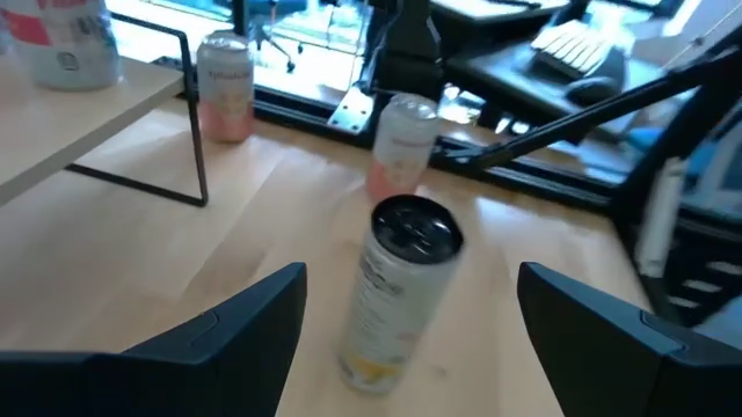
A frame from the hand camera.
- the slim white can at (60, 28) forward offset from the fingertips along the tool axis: 156 mm
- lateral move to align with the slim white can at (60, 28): 203 mm left
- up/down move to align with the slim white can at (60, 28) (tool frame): 84 mm up
